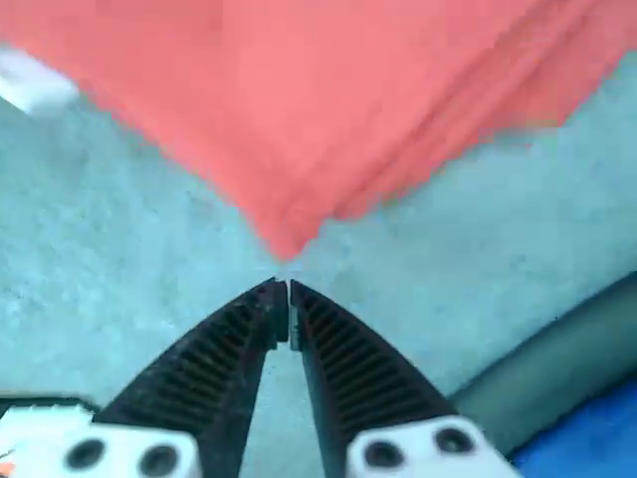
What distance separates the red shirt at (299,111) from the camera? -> 5.7 inches
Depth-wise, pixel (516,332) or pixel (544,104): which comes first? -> pixel (544,104)
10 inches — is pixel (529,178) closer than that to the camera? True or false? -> true
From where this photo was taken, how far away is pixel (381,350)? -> 4.0 inches
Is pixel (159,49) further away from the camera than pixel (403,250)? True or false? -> false
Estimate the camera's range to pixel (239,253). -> 7.0 inches
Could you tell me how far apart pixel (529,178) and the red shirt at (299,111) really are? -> 3.1 inches
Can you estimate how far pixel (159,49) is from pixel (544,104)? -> 4.6 inches
